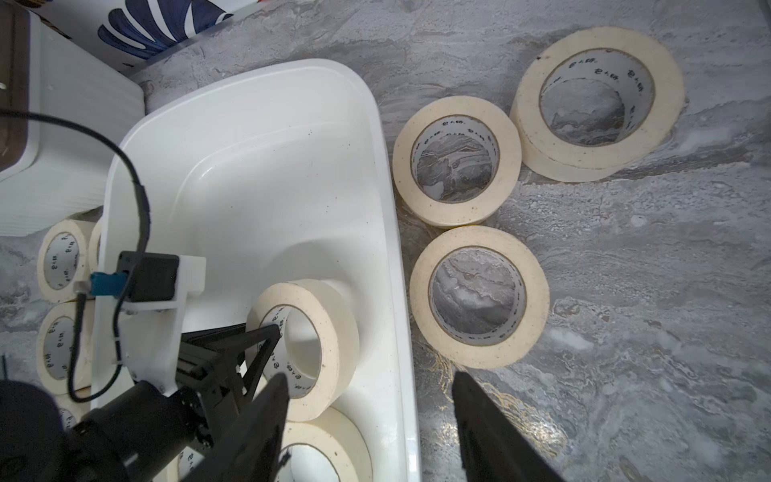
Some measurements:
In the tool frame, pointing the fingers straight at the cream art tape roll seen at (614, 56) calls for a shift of 20.5 cm to the right and 11.3 cm up.
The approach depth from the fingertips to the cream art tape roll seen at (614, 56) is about 21.0 cm.
